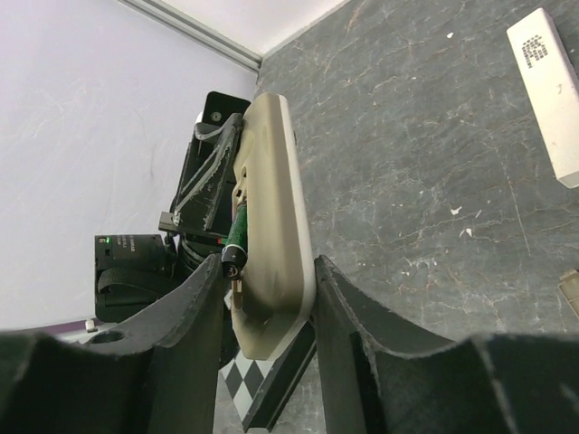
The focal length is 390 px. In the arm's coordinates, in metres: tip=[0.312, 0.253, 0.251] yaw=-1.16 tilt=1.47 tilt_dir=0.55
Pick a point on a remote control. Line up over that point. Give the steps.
Remote control: pixel (277, 208)
Spot straight below the gripper: (269, 262)
Error right in the picture ≈ 0.013 m
Error up in the picture ≈ 0.016 m
Picture right, in the arm's axes = (cos(yaw), sin(yaw)) = (cos(-1.16), sin(-1.16)) = (0.399, -0.917)
Picture up, in the arm's axes = (-sin(yaw), cos(yaw)) = (0.917, 0.399)
Move = error right × picture right + error up × picture up = 0.013 × (0.399, -0.917) + 0.016 × (0.917, 0.399) = (0.020, -0.006) m
New position = tip + move = (0.312, 0.253) + (0.020, -0.006) = (0.332, 0.247) m
Distance to move = √(0.020² + (-0.006)²) = 0.021 m
Lined up before the move (within 0.02 m)? 0.021 ≥ 0.02, so no
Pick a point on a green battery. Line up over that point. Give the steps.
Green battery: pixel (236, 231)
Spot straight below the gripper: (269, 262)
Error right in the picture ≈ -0.016 m
Error up in the picture ≈ 0.019 m
Picture right, in the arm's axes = (cos(yaw), sin(yaw)) = (cos(-1.16), sin(-1.16)) = (0.399, -0.917)
Picture up, in the arm's axes = (-sin(yaw), cos(yaw)) = (0.917, 0.399)
Move = error right × picture right + error up × picture up = -0.016 × (0.399, -0.917) + 0.019 × (0.917, 0.399) = (0.011, 0.022) m
New position = tip + move = (0.312, 0.253) + (0.011, 0.022) = (0.323, 0.275) m
Distance to move = √(0.011² + 0.022²) = 0.025 m
Lined up before the move (within 0.02 m)? 0.025 ≥ 0.02, so no
